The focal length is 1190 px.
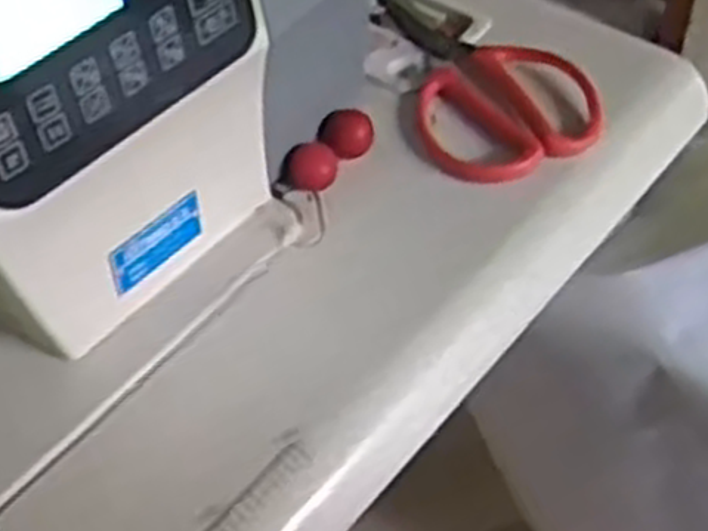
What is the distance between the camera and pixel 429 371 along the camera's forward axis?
56.2 cm

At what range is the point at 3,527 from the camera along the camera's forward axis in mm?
498

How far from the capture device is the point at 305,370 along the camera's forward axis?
1.820 feet

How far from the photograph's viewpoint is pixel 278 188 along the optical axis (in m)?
0.630

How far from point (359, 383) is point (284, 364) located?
36mm

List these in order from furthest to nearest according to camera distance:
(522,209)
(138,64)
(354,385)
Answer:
1. (522,209)
2. (354,385)
3. (138,64)

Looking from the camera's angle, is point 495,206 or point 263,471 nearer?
point 263,471

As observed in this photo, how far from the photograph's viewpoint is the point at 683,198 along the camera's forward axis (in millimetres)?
1057

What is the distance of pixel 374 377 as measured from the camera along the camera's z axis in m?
0.558

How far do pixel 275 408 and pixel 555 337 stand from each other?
409 mm

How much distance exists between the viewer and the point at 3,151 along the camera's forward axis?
0.452m

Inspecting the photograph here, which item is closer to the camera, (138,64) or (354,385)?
(138,64)

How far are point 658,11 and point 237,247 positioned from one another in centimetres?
142.0

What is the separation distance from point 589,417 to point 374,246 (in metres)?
0.370

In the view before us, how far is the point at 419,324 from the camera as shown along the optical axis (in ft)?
1.899

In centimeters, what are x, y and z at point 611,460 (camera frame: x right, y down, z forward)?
(20.1, 15.2, 91.5)

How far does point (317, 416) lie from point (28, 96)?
0.191 m

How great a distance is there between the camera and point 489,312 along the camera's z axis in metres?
0.579

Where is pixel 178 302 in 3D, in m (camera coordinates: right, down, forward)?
(-0.085, 0.018, 0.577)

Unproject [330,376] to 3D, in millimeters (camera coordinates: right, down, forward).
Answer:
(-11, 52, 555)

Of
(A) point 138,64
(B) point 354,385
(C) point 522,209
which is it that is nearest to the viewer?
(A) point 138,64

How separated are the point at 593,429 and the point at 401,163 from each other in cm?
36.4
